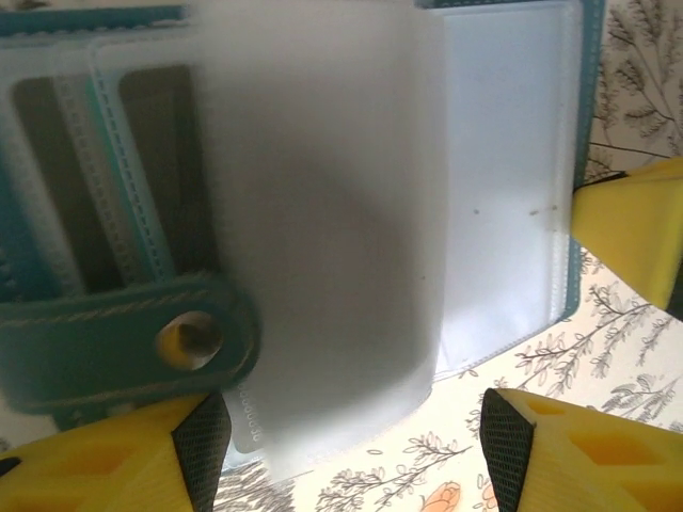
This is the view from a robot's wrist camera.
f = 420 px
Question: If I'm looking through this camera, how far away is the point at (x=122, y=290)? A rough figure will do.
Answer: 74 millimetres

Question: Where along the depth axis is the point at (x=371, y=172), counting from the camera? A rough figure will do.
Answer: 90 millimetres

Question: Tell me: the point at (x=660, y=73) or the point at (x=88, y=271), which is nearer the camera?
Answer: the point at (x=88, y=271)

